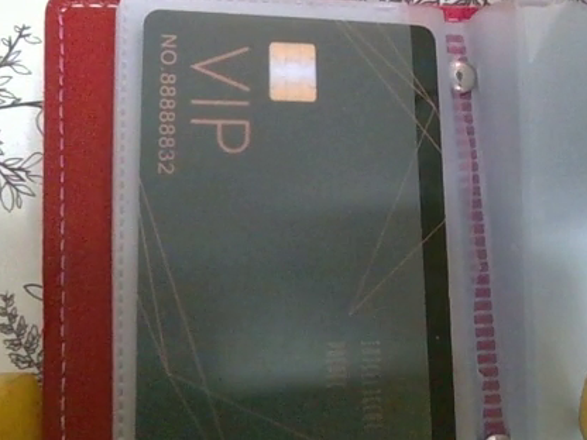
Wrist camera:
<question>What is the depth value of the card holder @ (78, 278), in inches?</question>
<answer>3.8 in.</answer>
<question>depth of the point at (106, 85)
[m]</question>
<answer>0.096 m.</answer>
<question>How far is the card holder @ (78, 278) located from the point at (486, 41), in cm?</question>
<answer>8.8 cm.</answer>
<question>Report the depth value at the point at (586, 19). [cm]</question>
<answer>10.5 cm.</answer>
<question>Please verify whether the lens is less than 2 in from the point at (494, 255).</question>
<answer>No.</answer>
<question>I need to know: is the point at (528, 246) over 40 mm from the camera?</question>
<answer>Yes.</answer>
